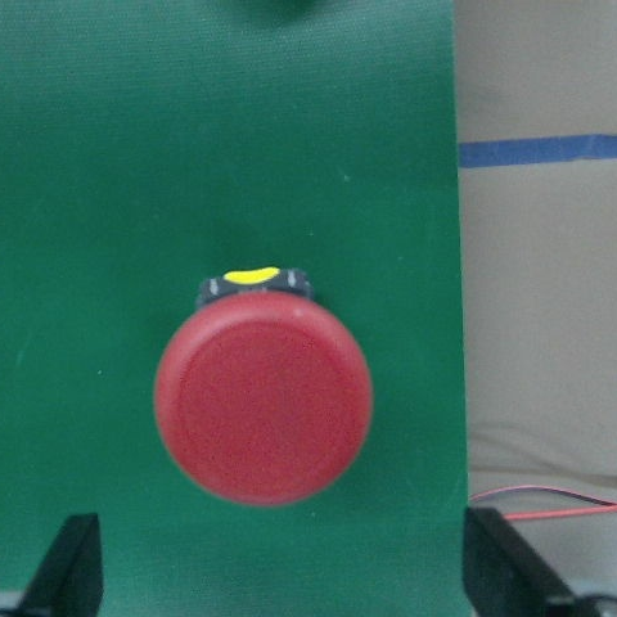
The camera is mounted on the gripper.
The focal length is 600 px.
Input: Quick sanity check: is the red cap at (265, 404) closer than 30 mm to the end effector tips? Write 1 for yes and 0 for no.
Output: 0
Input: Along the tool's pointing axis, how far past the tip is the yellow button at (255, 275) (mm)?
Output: 14 mm
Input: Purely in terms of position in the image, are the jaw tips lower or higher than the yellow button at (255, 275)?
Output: lower
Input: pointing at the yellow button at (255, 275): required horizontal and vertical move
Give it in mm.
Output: 6 mm to the left / 66 mm up
